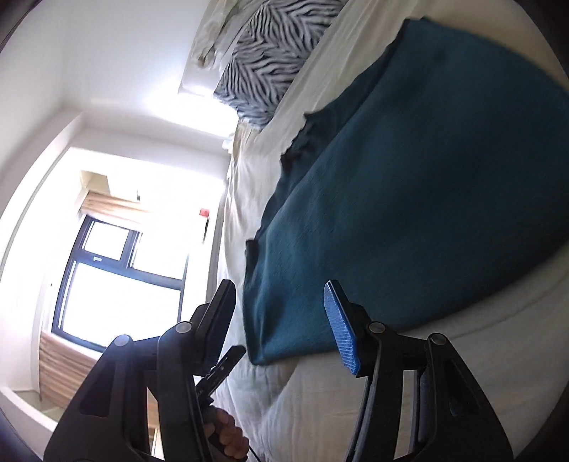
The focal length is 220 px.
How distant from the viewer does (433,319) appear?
0.298 ft

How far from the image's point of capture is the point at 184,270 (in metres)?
2.51

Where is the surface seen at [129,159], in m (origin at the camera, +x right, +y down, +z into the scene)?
(-1.535, -0.716, 1.787)

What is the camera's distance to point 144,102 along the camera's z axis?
1.63 m

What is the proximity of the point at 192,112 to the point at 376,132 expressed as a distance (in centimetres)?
215.6

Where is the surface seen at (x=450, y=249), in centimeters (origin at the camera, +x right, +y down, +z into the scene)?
(10.2, 1.2, 9.9)

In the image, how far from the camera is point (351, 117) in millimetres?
216

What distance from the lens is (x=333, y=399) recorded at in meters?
0.14

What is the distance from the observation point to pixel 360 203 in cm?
18.3

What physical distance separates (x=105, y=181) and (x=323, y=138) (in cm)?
292.2

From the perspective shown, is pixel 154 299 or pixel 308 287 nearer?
pixel 308 287

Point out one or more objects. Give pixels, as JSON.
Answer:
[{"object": "window", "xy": [117, 277]}]

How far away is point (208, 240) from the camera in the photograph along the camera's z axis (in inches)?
80.39

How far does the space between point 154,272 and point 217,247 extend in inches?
50.32

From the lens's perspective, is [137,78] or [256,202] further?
[137,78]

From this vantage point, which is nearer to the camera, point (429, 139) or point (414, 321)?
point (414, 321)

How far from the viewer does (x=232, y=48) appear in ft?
1.88

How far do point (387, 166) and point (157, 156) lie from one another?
7.718 feet
